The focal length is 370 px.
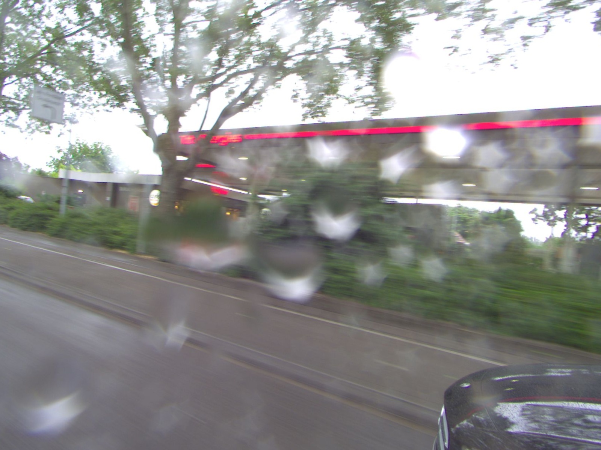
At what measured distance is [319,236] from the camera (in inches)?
365

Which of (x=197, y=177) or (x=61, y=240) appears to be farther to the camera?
(x=197, y=177)

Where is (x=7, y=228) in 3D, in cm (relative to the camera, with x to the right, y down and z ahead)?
(-1239, 15, 1504)

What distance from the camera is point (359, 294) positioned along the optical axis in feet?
26.0

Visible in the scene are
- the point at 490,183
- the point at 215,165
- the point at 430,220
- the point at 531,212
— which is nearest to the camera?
the point at 430,220

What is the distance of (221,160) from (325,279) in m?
15.9

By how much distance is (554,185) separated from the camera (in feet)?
64.3

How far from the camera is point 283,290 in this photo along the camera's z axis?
8.45 meters

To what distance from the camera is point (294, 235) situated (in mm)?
8819

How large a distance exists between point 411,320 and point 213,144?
1420cm

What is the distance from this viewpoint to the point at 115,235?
12594 mm

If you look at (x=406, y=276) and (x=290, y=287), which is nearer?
(x=406, y=276)

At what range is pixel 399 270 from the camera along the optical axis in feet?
26.7

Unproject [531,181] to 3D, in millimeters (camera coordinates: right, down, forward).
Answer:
(11632, -2112, 19387)

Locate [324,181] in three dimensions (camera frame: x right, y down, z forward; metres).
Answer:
(0.56, -0.99, 8.88)

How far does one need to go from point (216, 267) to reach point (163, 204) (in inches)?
312

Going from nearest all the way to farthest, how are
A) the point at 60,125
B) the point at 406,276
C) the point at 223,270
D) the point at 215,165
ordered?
the point at 406,276, the point at 223,270, the point at 60,125, the point at 215,165

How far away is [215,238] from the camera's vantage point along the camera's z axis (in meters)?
10.2

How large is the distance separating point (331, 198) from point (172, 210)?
9.55m

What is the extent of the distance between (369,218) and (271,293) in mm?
3605

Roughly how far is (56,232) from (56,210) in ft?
9.27

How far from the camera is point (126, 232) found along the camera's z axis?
40.4 ft

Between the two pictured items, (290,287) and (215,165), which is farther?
(215,165)
